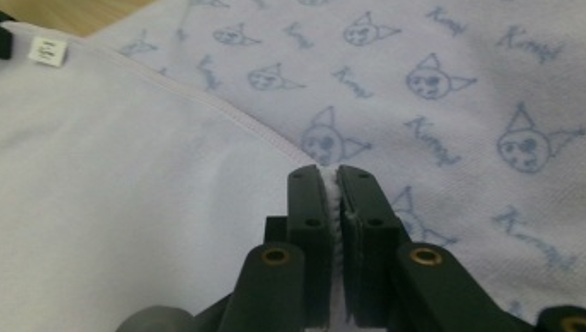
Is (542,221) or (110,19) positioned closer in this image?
(542,221)

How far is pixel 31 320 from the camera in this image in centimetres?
14.3

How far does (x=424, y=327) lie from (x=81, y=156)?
0.650 ft

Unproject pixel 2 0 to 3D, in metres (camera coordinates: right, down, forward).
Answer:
(-0.294, -0.167, 0.379)

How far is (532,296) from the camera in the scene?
0.100 meters

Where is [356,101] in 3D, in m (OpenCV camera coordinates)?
(0.030, -0.031, 0.178)

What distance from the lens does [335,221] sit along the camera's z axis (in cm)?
9.0

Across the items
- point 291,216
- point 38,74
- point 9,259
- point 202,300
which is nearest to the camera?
point 291,216

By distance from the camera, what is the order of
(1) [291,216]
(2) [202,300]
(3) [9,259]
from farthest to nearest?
(3) [9,259]
(2) [202,300]
(1) [291,216]

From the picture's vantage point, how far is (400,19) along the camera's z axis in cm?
20.5

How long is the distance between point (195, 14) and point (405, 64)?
156 millimetres

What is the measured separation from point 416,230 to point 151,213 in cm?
11.2

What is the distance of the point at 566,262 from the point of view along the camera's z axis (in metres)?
0.112

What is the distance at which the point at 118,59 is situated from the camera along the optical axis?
242 millimetres

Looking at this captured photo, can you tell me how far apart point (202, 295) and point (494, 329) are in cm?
9.7

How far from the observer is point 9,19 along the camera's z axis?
0.286 metres

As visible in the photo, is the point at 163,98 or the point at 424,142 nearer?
the point at 424,142

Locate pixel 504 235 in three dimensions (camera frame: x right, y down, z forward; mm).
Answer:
(72, 23, 124)

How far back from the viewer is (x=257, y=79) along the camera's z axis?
0.672 ft

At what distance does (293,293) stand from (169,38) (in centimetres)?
23.3

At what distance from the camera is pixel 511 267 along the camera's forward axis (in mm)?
117

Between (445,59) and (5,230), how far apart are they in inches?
9.07

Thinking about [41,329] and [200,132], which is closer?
[41,329]
